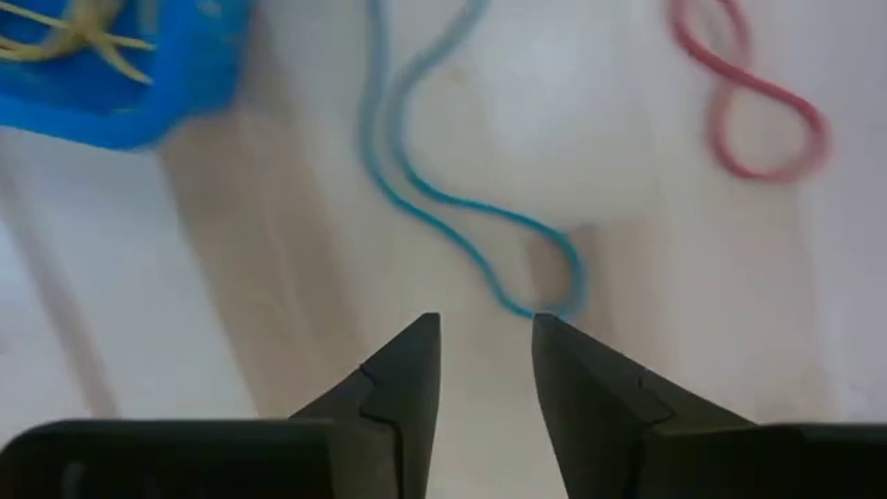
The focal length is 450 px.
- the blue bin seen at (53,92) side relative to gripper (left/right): Left.
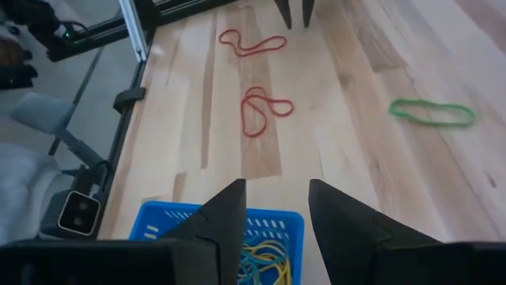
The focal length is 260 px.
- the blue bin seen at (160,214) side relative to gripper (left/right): Left.
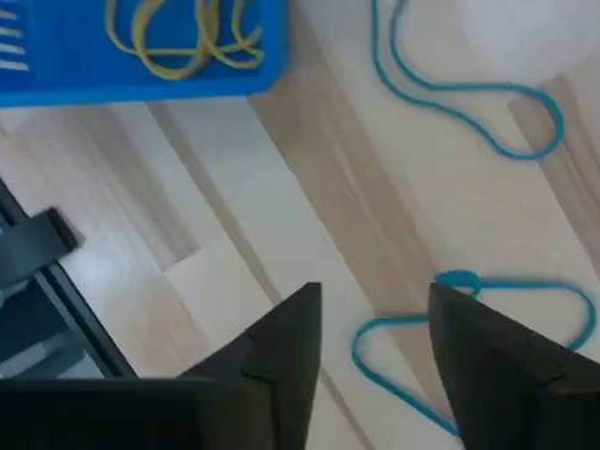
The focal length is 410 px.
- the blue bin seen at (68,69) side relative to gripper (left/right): Left.
